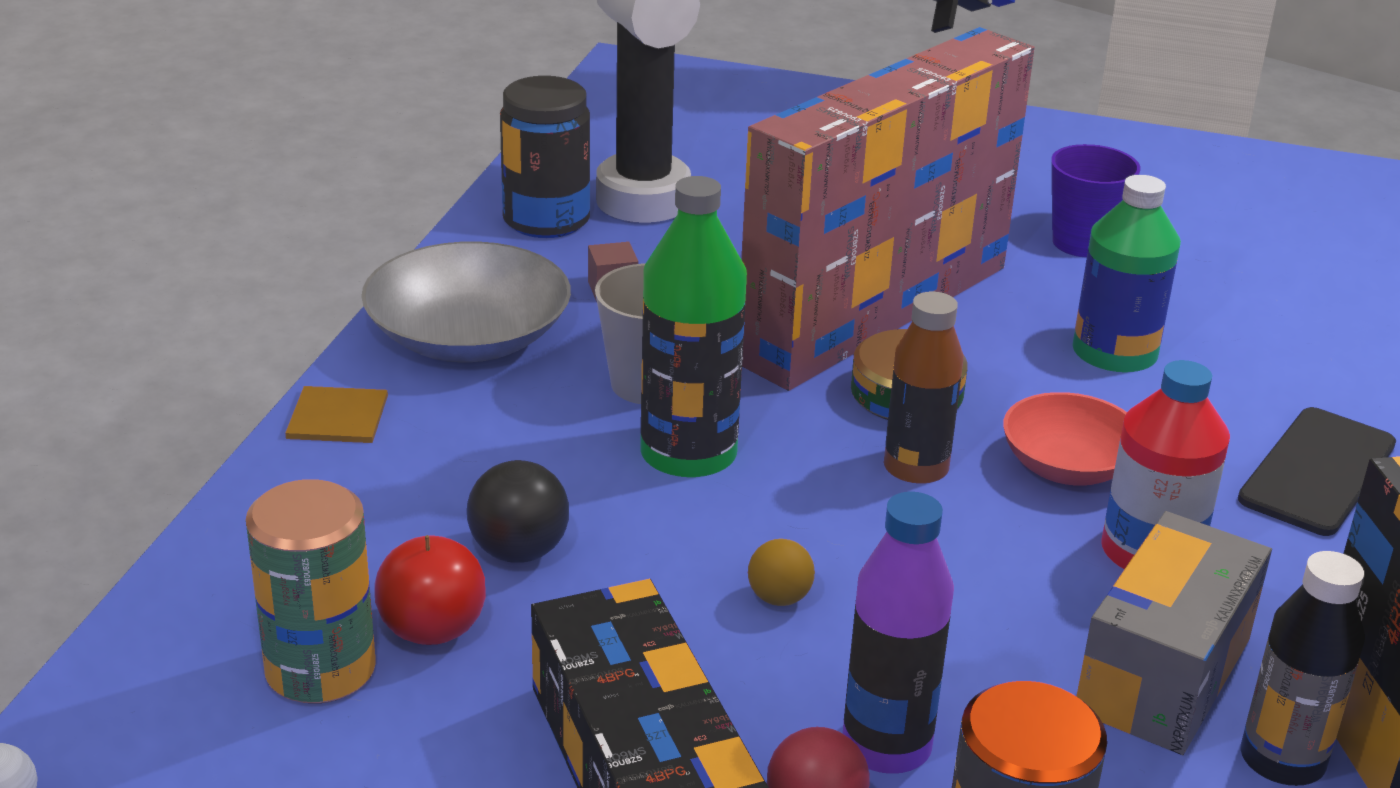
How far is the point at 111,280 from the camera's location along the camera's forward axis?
3.109 metres

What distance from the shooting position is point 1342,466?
1.339 metres

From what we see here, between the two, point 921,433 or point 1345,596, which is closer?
point 1345,596

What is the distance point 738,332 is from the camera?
1272mm

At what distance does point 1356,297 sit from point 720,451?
0.600 meters

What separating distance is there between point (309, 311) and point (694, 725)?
2155 mm

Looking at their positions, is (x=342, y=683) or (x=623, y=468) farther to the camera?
(x=623, y=468)

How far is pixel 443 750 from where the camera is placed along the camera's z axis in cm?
108.2

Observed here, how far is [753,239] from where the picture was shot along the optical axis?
1375 mm

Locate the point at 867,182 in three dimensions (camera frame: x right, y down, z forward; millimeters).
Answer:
(123, -155, 1376)

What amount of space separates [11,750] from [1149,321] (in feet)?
2.833

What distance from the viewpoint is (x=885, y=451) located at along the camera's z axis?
1.330m

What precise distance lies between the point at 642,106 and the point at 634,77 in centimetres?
2.6

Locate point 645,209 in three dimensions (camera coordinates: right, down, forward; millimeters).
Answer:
(-47, -159, 1617)

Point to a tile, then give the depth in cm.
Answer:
[337, 414], 135.8 cm

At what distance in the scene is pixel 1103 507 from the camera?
1.302 meters

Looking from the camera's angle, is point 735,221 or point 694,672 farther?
point 735,221

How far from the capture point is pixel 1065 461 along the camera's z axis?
134.0 centimetres
